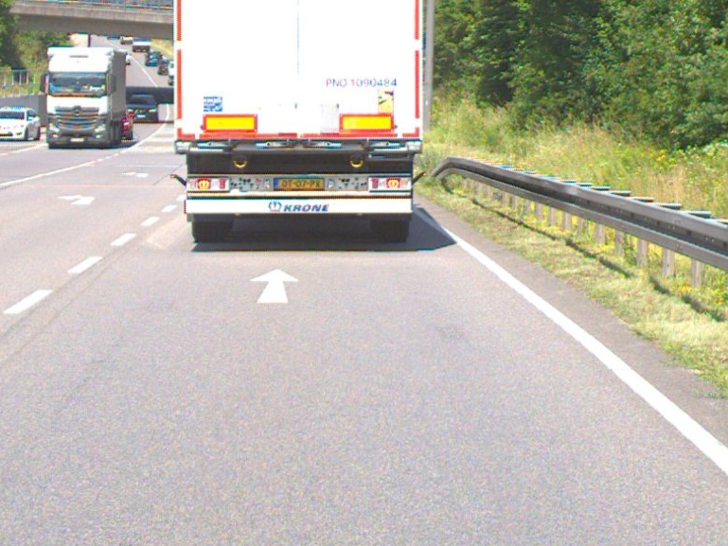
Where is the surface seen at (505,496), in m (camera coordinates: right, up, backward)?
(0.55, -0.87, -12.73)

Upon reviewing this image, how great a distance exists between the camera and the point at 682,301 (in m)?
23.9

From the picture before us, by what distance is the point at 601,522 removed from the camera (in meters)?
11.8

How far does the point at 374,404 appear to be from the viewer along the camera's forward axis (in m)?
16.4

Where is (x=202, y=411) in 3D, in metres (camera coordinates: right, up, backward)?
(-0.79, -0.67, -15.97)

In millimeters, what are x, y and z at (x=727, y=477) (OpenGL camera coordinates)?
(1475, -823, -13184)

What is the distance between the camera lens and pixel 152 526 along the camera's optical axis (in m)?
11.8

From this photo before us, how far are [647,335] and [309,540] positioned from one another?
33.0ft

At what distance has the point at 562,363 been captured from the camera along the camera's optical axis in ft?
62.0

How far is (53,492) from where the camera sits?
12737 mm

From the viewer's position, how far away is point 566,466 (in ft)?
44.9

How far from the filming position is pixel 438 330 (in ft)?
71.1

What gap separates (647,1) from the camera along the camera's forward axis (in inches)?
2726
